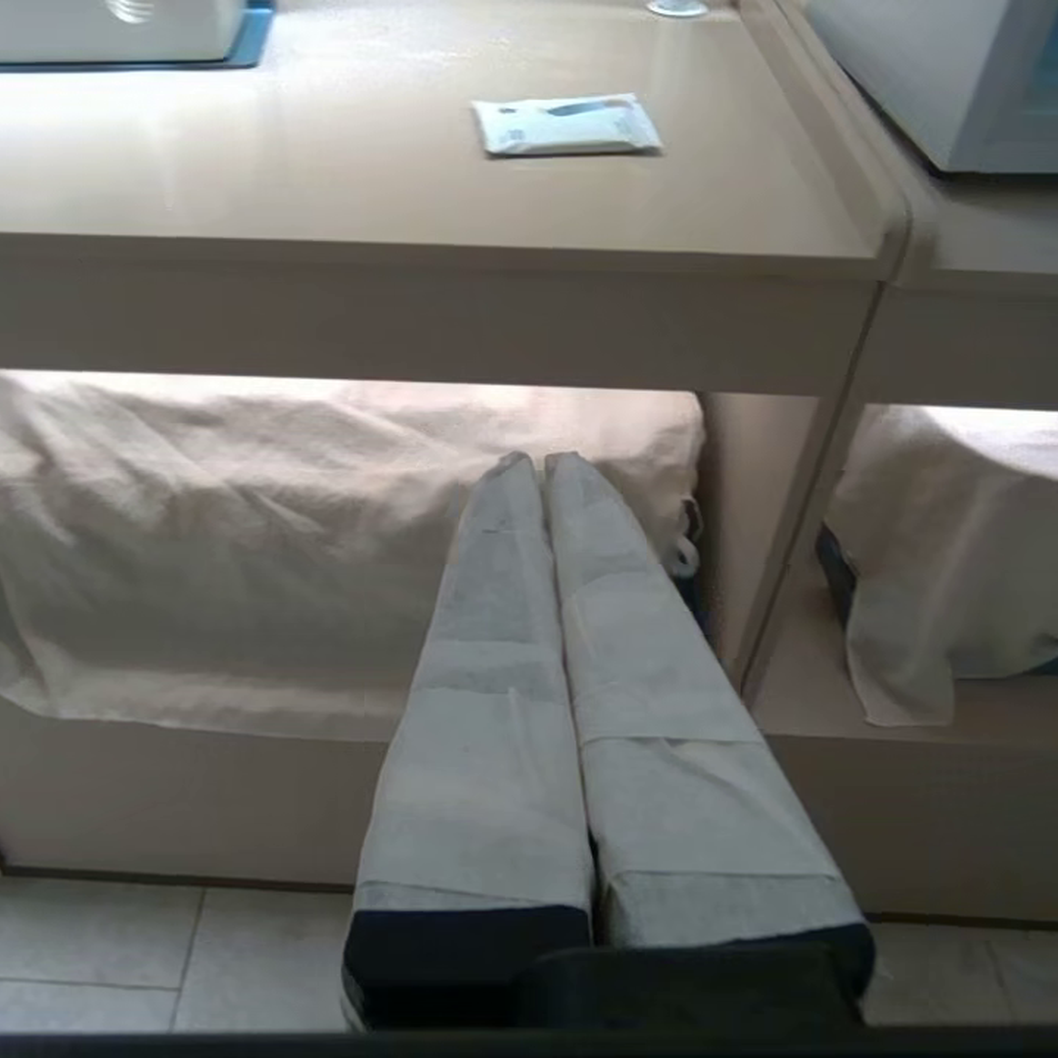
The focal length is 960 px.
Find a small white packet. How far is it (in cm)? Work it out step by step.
Position in the image: (592, 122)
Edge pixels: (480, 129), (651, 122)
Apparent size = √((651 − 480)² + (129 − 122)²) = 171 px
Real size ≈ 12.2 cm
Distance from the camera = focal length × real size / apparent size = 960 × 12.2 / 171 = 68.5 cm
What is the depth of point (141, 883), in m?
1.22
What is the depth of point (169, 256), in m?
0.58
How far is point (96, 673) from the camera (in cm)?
95.0
